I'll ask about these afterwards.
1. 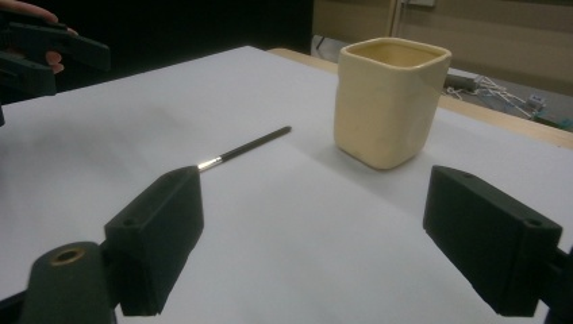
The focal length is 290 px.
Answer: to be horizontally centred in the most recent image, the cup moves left.
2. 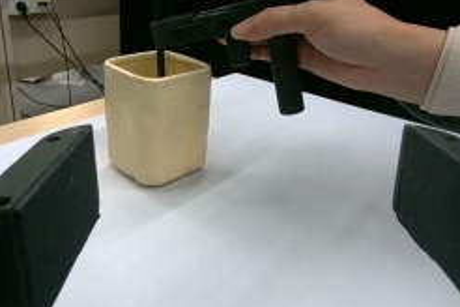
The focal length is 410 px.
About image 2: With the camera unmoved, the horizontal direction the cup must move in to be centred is right.
